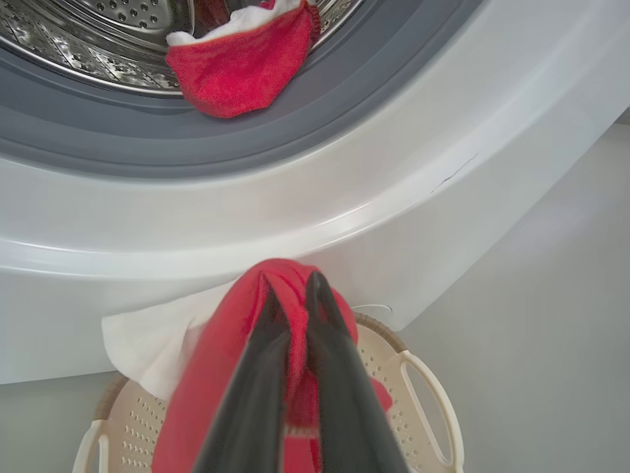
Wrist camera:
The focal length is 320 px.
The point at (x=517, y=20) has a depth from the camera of 15.8 cm.
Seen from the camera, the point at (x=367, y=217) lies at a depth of 24.3 cm.
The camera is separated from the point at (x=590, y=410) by 50.6 cm.
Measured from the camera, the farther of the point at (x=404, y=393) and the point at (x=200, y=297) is the point at (x=404, y=393).
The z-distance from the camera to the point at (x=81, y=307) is 23.2 cm.
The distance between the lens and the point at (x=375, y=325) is 31.9 cm.
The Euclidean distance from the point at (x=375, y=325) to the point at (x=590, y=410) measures 45.8 cm.
